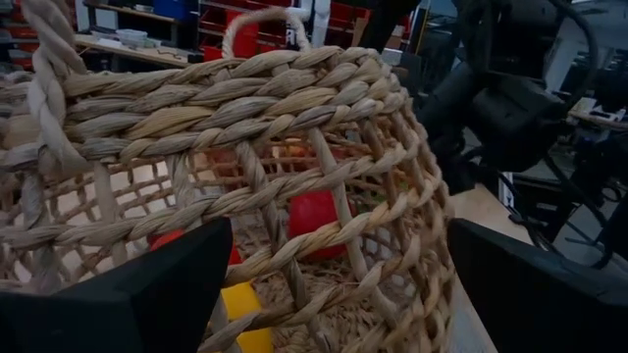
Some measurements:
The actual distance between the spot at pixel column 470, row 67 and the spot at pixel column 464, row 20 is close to 47 millimetres.
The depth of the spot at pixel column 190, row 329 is 79 millimetres.
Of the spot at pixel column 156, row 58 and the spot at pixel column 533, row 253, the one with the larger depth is the spot at pixel column 156, row 58.
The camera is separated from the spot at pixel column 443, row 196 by 149 millimetres.
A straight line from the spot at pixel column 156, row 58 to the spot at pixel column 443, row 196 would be 2919 millimetres long.
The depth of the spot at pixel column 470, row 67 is 312 millimetres.
